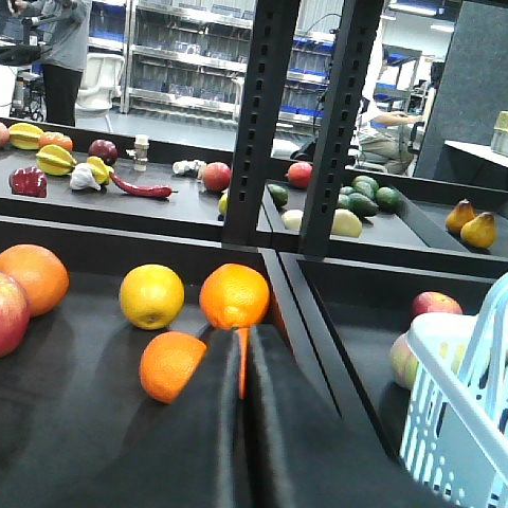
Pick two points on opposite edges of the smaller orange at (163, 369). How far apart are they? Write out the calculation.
Real size ~ 7.2 cm
Opposite edges: (147, 394), (187, 333)
Apparent size = sqrt((187 - 147)**2 + (394 - 333)**2) = 73 px
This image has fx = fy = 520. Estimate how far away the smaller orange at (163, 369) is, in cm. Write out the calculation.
Distance from the camera = focal length * real size / apparent size = 520 * 7.2 / 73 = 51.3 cm
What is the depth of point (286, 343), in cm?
60.4
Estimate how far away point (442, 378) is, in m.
0.410
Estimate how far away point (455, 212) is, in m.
1.352
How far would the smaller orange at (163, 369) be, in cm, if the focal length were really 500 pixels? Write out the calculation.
Distance from the camera = focal length * real size / apparent size = 500 * 7.2 / 73 = 49.3 cm
